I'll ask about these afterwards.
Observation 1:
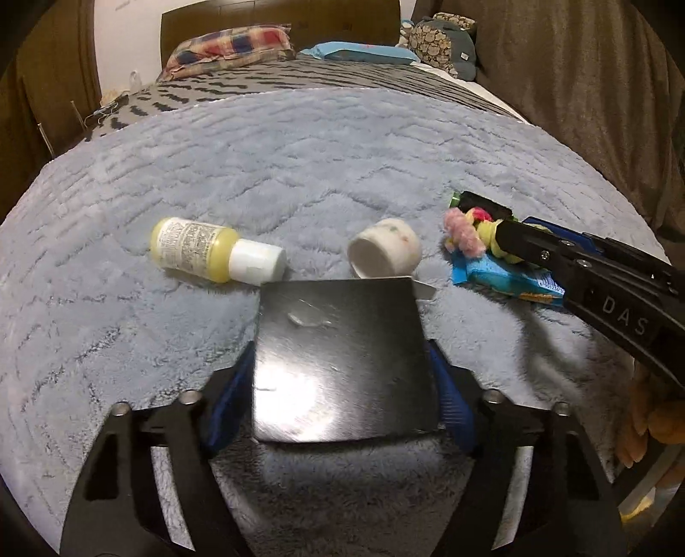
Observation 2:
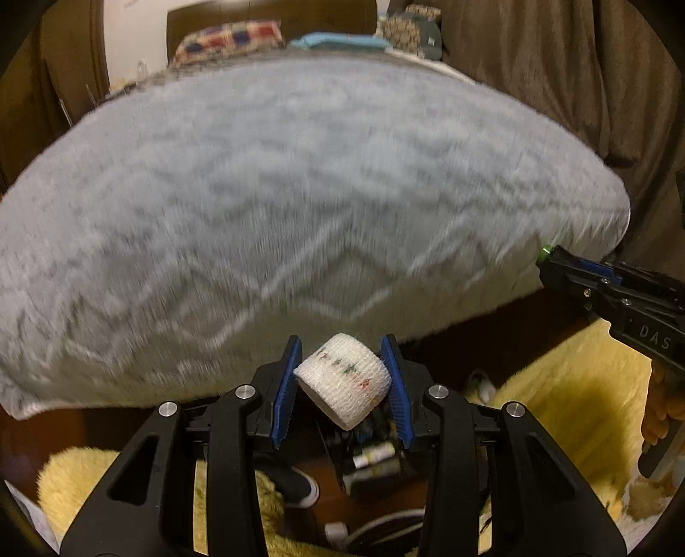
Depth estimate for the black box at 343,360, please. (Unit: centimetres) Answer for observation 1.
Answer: 9.7
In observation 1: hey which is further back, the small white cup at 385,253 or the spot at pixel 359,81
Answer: spot at pixel 359,81
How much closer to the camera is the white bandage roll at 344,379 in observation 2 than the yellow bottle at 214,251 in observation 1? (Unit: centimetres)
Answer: 3.8
